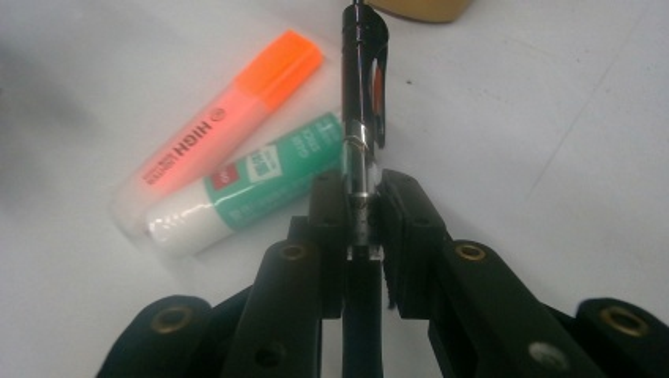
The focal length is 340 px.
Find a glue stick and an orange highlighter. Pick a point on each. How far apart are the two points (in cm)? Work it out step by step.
Glue stick: at (259, 183), depth ≈ 12.9 cm
Orange highlighter: at (198, 148), depth ≈ 15.0 cm
Gap in the image plane ≈ 3.5 cm
Depth gap = 15.0 - 12.9 = 2.1 cm
Straight-line distance = sqrt(gap in the image plane^2 + depth gap^2) = sqrt(3.5^2 + 2.1^2) = 4.1 cm
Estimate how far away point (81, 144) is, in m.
0.179
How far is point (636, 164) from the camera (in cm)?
13.6
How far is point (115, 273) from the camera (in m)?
0.150
